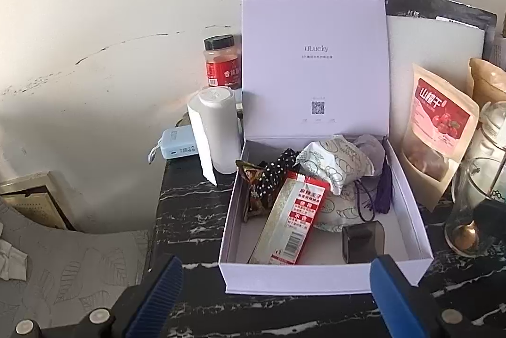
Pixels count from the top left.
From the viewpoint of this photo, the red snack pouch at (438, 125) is 33.2 cm away.
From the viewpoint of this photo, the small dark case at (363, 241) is 32.0 cm away.
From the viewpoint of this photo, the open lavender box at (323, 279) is 28.5 cm away.
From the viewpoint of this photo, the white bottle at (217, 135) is 42.3 cm away.
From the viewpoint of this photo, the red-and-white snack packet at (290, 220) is 34.2 cm away.
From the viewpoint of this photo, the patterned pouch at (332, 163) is 35.0 cm away.
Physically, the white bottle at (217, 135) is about 14.0 cm in length.
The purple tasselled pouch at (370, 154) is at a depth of 40.5 cm.
